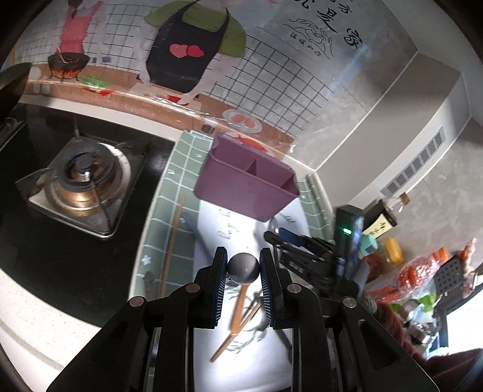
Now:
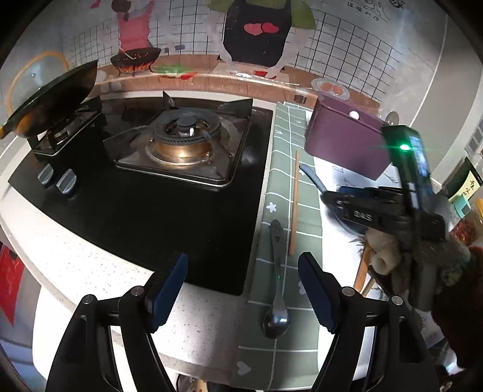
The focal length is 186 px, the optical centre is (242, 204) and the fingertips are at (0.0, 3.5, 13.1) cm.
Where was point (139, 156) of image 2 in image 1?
[45, 195]
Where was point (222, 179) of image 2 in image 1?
[106, 231]
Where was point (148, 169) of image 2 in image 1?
[50, 212]
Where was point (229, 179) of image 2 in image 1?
[112, 231]
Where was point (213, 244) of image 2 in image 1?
[99, 292]
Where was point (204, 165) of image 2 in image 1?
[94, 213]
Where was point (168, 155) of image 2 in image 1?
[66, 198]
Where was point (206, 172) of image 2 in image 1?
[93, 222]
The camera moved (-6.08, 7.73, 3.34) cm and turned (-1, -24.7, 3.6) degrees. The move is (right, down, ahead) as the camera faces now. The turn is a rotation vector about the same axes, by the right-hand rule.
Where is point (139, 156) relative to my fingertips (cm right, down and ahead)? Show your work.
Same point in image 1: (45, 195)
Lens distortion: too large to triangulate
Estimated depth ≈ 26.2 cm
Right of the camera ≈ -16.6 cm
Down from the camera ≈ -7.7 cm
From the fingertips = (right, down, depth) − fingertips = (-16.6, -7.7, 26.2) − (0.0, 3.5, 13.1) = (-16.6, -11.2, 13.1) cm
Between the fingers? no
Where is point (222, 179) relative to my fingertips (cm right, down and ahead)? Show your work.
Same point in image 1: (106, 231)
Lens distortion: too large to triangulate
Estimated depth ≈ 24.6 cm
Right of the camera = (x − centre x) × depth / focal length = (222 − 242) × 24.6 / 186 = -2.6 cm
Down from the camera = (y − centre y) × depth / focal length = (179 − 204) × 24.6 / 186 = -3.3 cm
From the fingertips = (right, down, depth) − fingertips = (-2.6, -3.3, 24.6) − (0.0, 3.5, 13.1) = (-2.6, -6.8, 11.5) cm
Between the fingers? no
